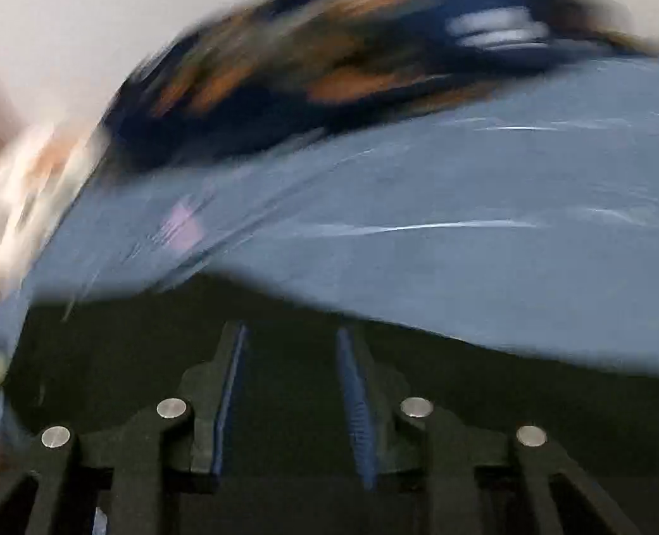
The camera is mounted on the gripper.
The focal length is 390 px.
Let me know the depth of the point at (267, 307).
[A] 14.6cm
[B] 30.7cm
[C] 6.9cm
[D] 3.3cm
B

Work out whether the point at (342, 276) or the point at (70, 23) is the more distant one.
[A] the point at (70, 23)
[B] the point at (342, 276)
A

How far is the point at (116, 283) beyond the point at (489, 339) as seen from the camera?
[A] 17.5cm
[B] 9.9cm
A

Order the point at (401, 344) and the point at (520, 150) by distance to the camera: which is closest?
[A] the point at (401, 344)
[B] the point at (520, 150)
A

